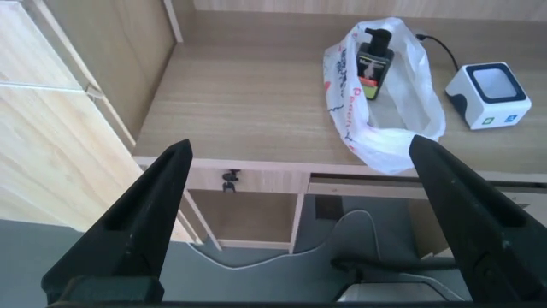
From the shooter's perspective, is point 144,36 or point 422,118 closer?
point 422,118

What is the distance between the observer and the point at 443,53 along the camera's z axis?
2.074ft

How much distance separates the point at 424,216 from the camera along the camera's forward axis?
101.7 cm

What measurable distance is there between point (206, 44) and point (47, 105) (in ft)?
1.102

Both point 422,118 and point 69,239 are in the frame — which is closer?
point 422,118

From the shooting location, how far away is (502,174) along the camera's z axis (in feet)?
1.508

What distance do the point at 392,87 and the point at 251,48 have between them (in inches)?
12.33

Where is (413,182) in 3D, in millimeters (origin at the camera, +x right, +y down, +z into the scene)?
(282, 46, 552)

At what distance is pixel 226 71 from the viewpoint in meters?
0.593

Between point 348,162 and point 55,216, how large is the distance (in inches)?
36.85

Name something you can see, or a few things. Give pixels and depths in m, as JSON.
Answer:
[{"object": "white box-shaped barcode scanner", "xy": [487, 85], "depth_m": 0.491}]

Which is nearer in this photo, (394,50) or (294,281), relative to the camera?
(394,50)

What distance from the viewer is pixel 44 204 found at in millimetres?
831

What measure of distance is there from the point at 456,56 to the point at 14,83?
32.48 inches

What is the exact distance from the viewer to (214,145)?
0.484 metres

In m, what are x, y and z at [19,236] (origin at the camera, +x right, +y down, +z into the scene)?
(-0.991, 0.306, 1.137)

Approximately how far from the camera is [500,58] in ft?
2.045

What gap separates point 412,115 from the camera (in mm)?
505
